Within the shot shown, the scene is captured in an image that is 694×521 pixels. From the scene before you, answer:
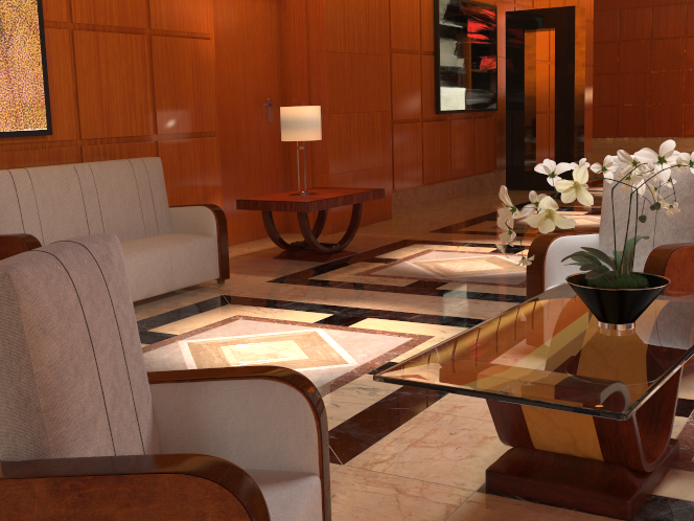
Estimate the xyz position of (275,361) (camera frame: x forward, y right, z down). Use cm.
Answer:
(465, -36, 51)

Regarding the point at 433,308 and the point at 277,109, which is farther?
the point at 277,109

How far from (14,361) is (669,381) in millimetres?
2267

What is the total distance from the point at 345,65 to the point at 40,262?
25.2 feet

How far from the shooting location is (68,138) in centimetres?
638

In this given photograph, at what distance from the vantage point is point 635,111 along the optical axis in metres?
23.5

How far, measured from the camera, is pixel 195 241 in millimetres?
6452

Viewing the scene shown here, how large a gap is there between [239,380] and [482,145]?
36.2ft

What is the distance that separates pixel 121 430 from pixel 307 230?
5409mm

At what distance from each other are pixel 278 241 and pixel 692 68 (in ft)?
59.2

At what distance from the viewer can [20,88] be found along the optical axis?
19.5 ft

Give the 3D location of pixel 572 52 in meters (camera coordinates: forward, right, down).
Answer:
(12.59, 3.05, -2.81)

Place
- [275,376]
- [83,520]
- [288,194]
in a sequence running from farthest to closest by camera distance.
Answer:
[288,194] → [275,376] → [83,520]

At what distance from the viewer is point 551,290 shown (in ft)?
12.4

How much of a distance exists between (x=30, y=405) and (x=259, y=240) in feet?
23.7

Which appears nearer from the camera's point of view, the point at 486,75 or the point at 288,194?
the point at 288,194

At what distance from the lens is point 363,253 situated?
7991mm

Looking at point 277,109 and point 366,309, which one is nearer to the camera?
point 366,309

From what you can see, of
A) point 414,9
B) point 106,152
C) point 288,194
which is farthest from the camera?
point 414,9

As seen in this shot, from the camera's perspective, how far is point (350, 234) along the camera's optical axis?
800 cm

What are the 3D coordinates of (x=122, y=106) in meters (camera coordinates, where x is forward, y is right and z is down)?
(6.82, -1.66, -1.14)

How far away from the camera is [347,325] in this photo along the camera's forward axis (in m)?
5.37

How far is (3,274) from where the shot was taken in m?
1.79
